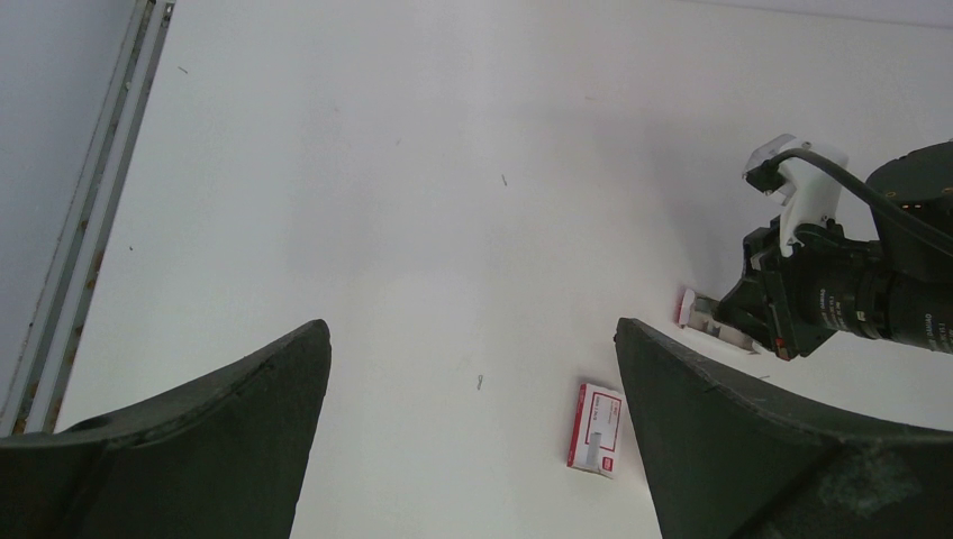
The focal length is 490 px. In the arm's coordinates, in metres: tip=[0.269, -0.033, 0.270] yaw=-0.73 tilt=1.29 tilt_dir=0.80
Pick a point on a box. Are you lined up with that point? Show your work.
Box: at (593, 446)
Going straight down, the gripper lands at: (433, 423)
Error right in the image: about 0.126 m
Error up in the image: about -0.018 m
Image right, in the arm's axes = (cos(yaw), sin(yaw)) = (cos(-0.73), sin(-0.73)) = (0.745, -0.667)
Image up, in the arm's axes = (-sin(yaw), cos(yaw)) = (0.667, 0.745)
Move = error right * image right + error up * image up = 0.126 * (0.745, -0.667) + (-0.018) * (0.667, 0.745) = (0.082, -0.097) m
Target = tip + move = (0.269, -0.033) + (0.082, -0.097) = (0.351, -0.130) m
Distance to move = sqrt(0.082^2 + (-0.097)^2) = 0.127 m
Lined up (within 0.02 m)? 0.127 >= 0.02, so no
